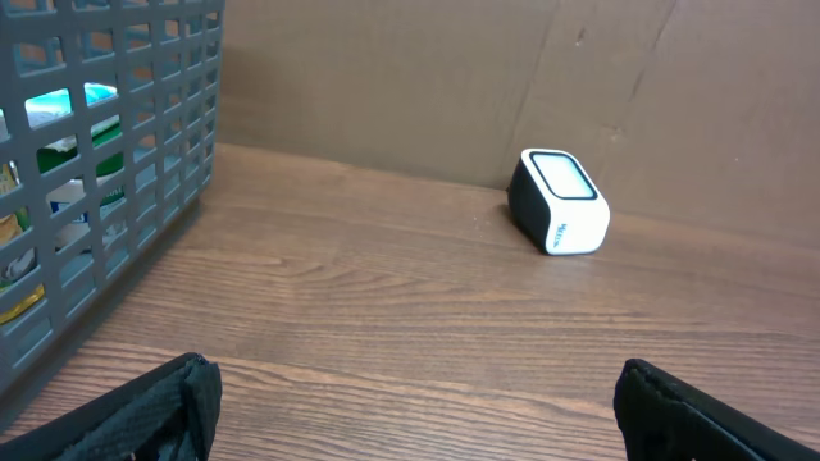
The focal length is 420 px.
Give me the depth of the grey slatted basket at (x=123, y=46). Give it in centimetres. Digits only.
23

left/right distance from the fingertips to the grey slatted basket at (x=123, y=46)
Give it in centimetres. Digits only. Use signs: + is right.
-16

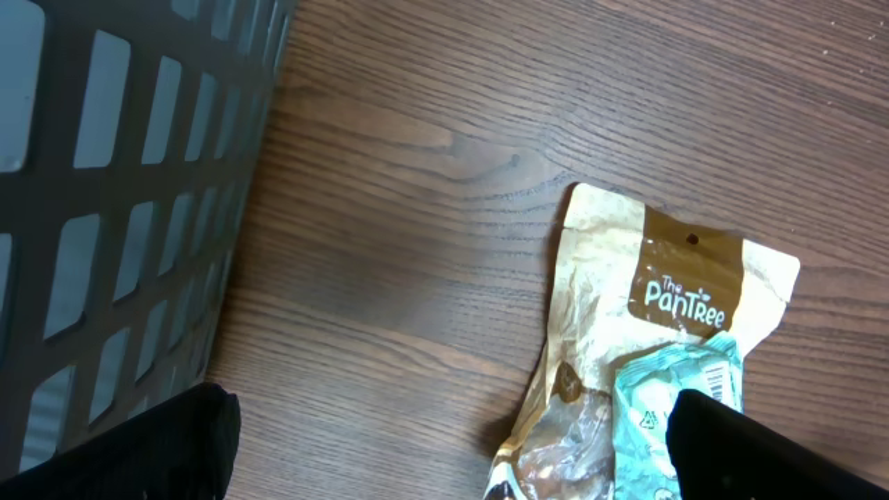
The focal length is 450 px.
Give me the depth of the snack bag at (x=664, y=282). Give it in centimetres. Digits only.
25

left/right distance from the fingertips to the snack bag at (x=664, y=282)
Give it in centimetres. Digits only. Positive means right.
12

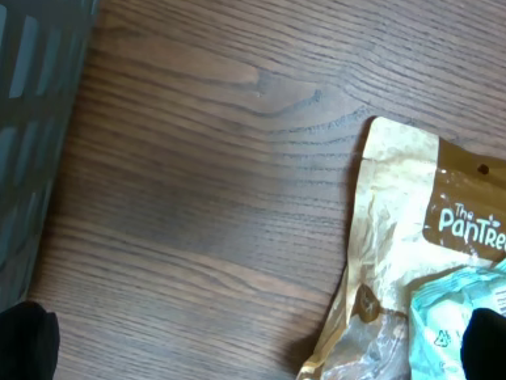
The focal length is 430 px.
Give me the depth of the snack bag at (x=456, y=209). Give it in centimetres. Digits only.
25

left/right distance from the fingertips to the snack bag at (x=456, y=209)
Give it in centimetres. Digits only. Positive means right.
12

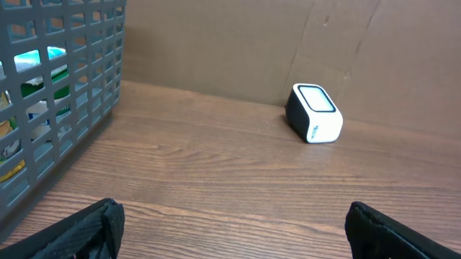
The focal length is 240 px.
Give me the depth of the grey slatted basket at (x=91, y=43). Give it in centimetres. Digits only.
28

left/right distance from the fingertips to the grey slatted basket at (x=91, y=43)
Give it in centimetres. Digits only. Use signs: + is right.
-17

